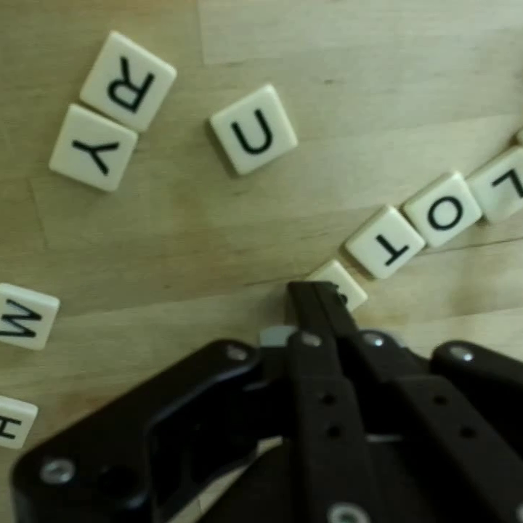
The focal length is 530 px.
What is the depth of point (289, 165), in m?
0.154
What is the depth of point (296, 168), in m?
0.155
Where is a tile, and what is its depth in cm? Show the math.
Pixel: (251, 124)
Endpoints: (223, 147), (285, 113)
Apparent size = √((285 - 223)² + (147 - 113)²) = 71 px
Physical size ≈ 1.9 cm
Depth = focal length · physical size / apparent size = 530 · 1.9 / 71 = 14.2 cm
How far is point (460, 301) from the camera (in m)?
0.185
